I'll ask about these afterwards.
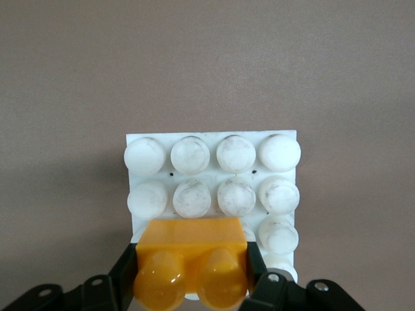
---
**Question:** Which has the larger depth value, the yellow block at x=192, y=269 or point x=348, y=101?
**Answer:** point x=348, y=101

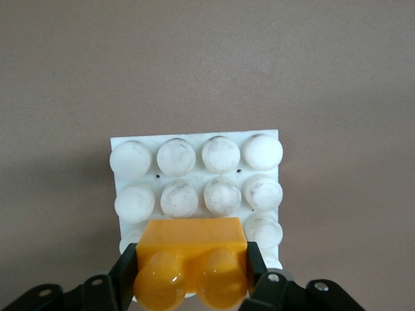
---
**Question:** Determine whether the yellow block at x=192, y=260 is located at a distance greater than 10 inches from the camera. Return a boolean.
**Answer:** false

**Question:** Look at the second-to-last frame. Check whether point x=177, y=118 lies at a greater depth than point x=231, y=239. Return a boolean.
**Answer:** true

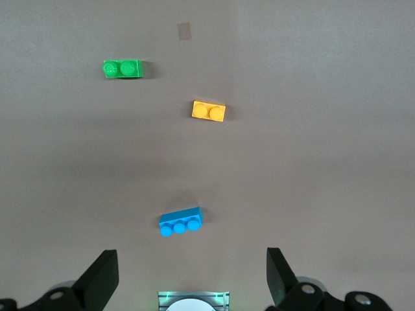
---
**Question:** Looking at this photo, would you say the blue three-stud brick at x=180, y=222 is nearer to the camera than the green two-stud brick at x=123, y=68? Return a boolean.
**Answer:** false

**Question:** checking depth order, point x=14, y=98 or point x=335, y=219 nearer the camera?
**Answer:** point x=14, y=98

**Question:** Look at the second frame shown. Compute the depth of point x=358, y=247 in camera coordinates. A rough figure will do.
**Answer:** roughly 9 inches

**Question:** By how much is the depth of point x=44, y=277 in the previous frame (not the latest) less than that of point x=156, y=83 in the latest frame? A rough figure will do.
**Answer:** 12 inches

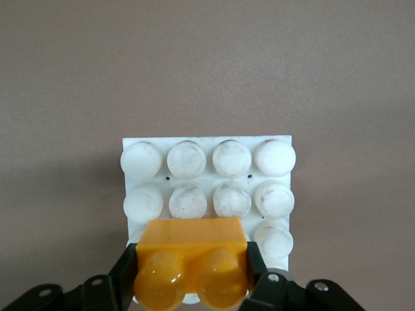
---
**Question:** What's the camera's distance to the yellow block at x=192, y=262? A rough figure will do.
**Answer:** roughly 5 inches

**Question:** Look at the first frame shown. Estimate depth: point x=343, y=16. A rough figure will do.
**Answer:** roughly 7 inches

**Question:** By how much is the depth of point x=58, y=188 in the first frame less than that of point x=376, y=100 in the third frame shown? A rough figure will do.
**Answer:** 13 inches

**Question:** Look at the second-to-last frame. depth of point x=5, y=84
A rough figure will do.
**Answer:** roughly 20 inches

